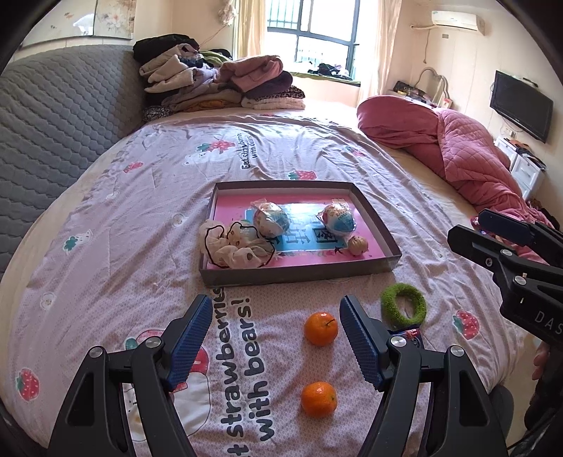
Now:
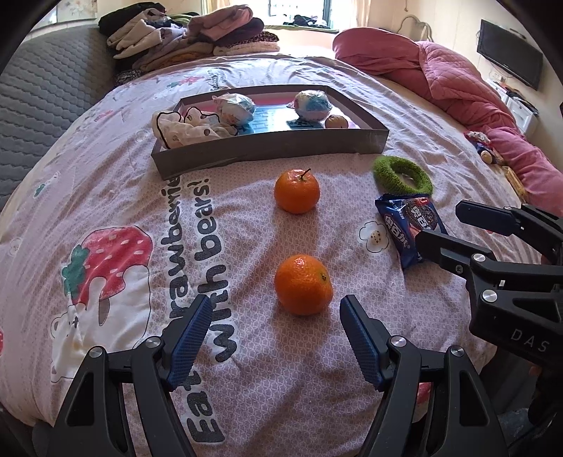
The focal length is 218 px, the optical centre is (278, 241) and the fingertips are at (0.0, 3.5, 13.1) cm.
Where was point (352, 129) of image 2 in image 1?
[370, 259]
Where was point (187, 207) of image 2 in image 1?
[234, 328]
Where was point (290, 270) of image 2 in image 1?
[313, 395]
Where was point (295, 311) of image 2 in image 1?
[311, 415]
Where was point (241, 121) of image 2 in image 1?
[276, 235]
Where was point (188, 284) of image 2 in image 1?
[239, 391]
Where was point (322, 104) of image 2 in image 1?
[348, 225]
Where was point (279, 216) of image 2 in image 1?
[306, 346]
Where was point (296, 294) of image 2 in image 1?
[315, 409]
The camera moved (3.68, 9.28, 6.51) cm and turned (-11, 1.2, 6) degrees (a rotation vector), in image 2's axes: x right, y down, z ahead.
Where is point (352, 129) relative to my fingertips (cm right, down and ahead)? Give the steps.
Same point in image 1: (370, 259)
Lens distortion: too large to triangulate
Depth ≈ 22.8 cm
Right of the camera ≈ 9.0 cm
Down from the camera ≈ -13.6 cm
Offset = (right, down, depth) - fingertips = (9.0, -13.6, 22.8) - (0.0, 3.5, 13.1) = (9.0, -17.1, 9.7) cm
Would the fingertips close on that exact spot? no
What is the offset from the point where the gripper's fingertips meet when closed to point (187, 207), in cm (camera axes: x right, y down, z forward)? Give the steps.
Same point in image 1: (234, 328)
Lens distortion: too large to triangulate
Depth ≈ 19.0 cm
Right of the camera ≈ -8.5 cm
Down from the camera ≈ -3.2 cm
Offset = (right, down, depth) - fingertips = (-8.5, -3.2, 19.0) - (0.0, 3.5, 13.1) = (-8.5, -6.7, 5.9) cm
Would the fingertips close on that exact spot? no
